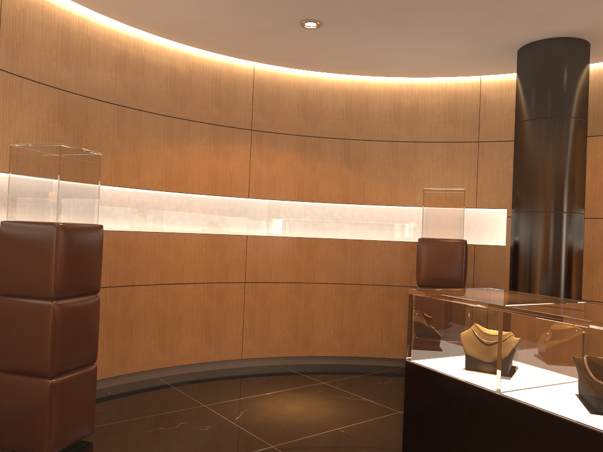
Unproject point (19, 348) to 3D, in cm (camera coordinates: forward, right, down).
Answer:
(329, -178, 77)

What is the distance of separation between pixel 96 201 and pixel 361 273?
3255 millimetres

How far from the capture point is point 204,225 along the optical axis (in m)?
5.44

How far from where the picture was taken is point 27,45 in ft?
13.2

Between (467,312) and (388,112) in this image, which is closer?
(467,312)

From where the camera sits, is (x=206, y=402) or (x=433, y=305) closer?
(x=433, y=305)

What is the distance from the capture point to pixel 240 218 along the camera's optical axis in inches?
223

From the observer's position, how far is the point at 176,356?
5.27 meters

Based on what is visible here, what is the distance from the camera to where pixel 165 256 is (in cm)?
517

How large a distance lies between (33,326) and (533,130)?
168 inches

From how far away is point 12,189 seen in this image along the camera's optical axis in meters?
3.39

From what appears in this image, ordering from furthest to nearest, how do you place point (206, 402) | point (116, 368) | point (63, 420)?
point (116, 368), point (206, 402), point (63, 420)

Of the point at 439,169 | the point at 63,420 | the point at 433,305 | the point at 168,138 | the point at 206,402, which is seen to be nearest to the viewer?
the point at 433,305

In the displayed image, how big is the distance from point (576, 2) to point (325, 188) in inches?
118

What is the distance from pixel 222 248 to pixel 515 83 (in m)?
3.66

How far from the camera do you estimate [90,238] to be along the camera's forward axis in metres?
3.52

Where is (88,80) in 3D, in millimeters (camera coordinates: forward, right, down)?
(4523, -1849, -1262)

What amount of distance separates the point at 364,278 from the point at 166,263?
2238mm

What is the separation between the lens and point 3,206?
3872mm

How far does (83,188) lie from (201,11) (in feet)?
6.10

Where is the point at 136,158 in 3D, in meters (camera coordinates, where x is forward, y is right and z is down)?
(4.94, -1.56, -0.64)

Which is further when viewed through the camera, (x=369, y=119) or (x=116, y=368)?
(x=369, y=119)

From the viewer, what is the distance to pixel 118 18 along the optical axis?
4576 millimetres
